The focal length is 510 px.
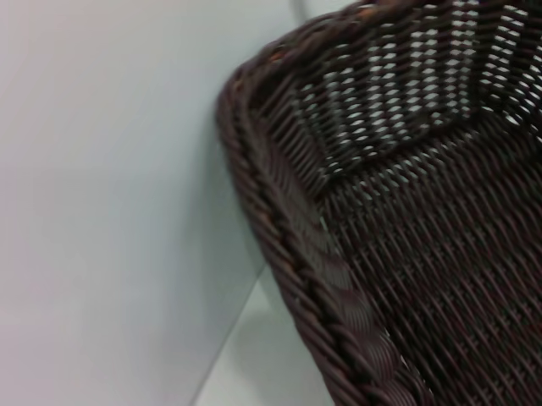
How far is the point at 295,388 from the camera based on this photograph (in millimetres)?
381

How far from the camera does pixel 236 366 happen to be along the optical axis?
1.247 ft
